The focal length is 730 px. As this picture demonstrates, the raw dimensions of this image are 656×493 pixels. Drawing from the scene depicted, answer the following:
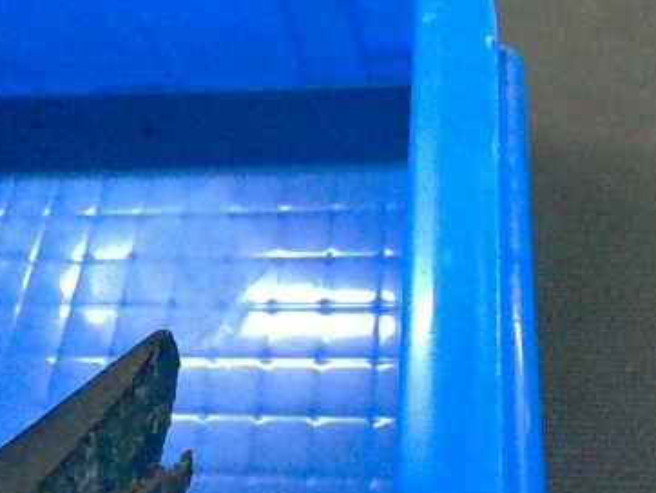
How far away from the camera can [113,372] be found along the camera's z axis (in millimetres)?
90

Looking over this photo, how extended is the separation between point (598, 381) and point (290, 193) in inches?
5.82

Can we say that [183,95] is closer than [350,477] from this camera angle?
No

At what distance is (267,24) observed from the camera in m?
0.300

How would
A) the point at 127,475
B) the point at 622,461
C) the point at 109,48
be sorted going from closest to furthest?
the point at 127,475
the point at 622,461
the point at 109,48

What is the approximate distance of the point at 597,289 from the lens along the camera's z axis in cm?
28.5

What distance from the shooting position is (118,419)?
0.279ft

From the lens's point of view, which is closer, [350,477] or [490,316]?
[490,316]

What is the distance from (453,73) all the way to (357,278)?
6.79 inches

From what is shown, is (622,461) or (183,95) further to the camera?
(183,95)

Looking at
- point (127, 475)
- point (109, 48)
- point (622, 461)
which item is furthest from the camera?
point (109, 48)

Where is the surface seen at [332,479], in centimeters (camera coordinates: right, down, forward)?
(0.2, 8.1, 26.3)

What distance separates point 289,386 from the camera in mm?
281

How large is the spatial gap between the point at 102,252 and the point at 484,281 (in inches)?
9.65

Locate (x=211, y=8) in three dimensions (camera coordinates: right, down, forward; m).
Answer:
(-0.047, -0.097, 0.294)

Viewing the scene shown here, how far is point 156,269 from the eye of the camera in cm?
31.6

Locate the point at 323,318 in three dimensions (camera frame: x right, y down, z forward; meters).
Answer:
(-0.001, 0.028, 0.291)

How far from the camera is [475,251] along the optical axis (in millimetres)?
113

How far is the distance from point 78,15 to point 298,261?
139mm

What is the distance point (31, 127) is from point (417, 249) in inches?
11.80

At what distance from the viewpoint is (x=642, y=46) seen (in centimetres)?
34.1

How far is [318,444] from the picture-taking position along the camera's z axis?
10.59 inches

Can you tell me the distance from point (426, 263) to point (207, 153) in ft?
0.783
